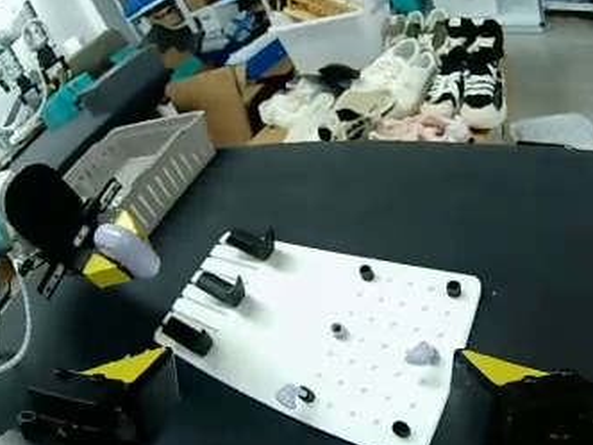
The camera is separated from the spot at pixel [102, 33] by 331.3 centimeters.
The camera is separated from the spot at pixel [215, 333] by 35.6 centimeters.
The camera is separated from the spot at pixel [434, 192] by 38.2 centimeters.
